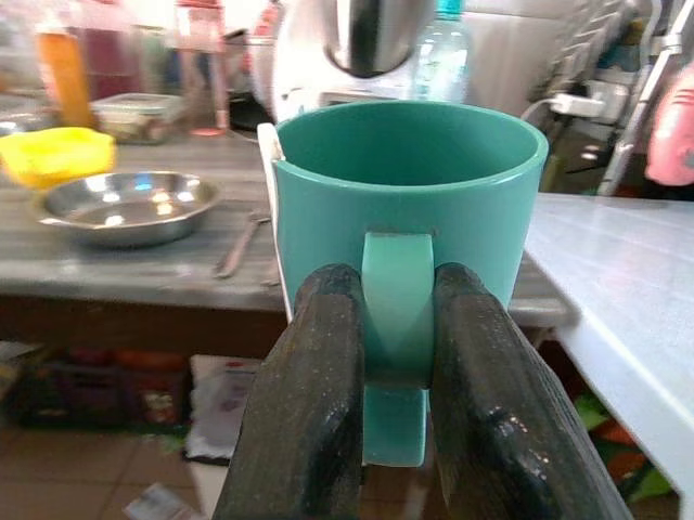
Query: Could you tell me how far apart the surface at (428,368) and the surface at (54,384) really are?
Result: 1198 millimeters
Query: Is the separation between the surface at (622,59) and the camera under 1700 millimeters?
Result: yes
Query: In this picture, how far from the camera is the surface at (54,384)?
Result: 1016 millimeters
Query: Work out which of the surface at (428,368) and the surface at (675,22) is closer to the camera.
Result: the surface at (428,368)
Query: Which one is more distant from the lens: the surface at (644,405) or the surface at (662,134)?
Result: the surface at (662,134)
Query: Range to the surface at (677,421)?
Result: 258 millimeters
